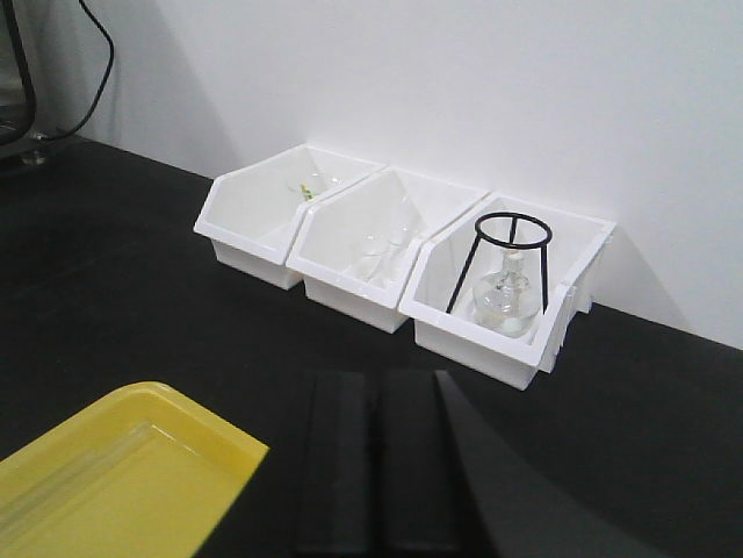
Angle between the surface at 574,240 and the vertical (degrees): 23
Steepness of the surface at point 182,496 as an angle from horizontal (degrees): 3
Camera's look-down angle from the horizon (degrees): 32
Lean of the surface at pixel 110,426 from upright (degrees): 26
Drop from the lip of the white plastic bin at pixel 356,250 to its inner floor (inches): 4.0
